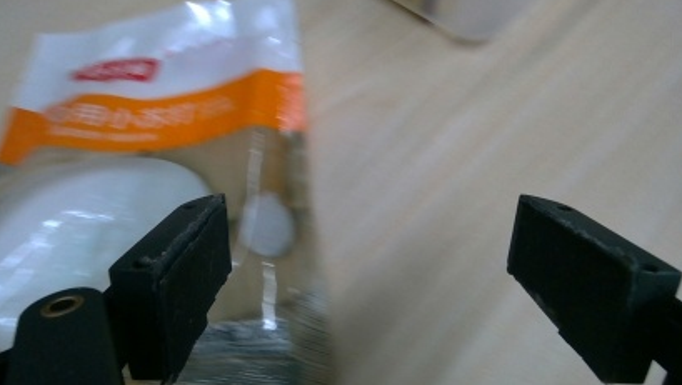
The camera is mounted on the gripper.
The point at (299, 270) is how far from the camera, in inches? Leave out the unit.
5.7
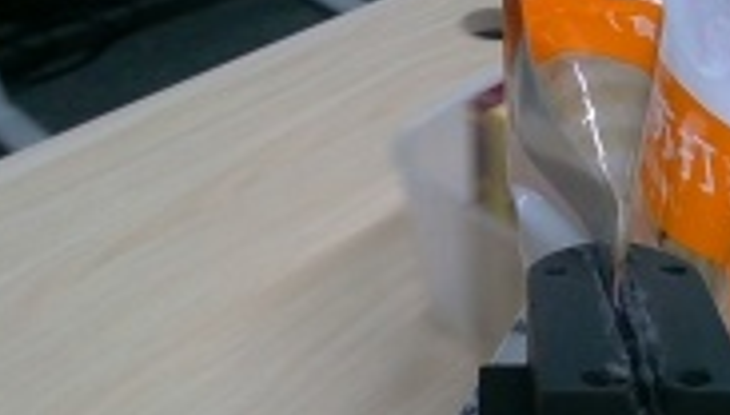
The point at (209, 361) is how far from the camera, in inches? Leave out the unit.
15.5
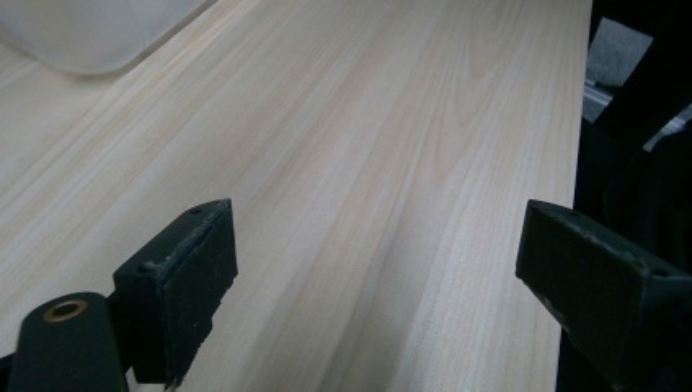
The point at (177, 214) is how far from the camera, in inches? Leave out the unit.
5.7
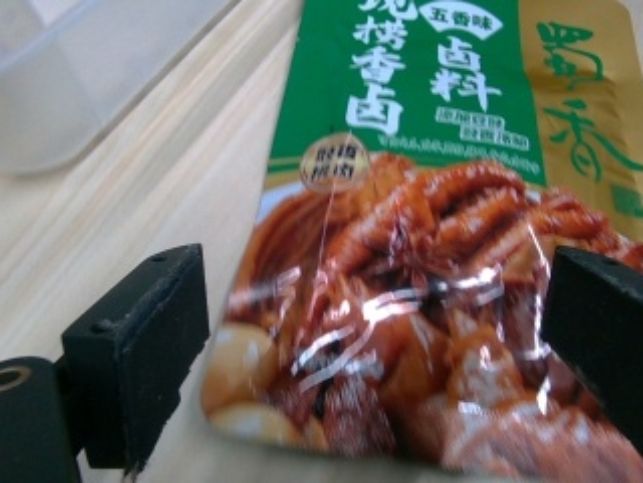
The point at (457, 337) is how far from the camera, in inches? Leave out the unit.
4.9
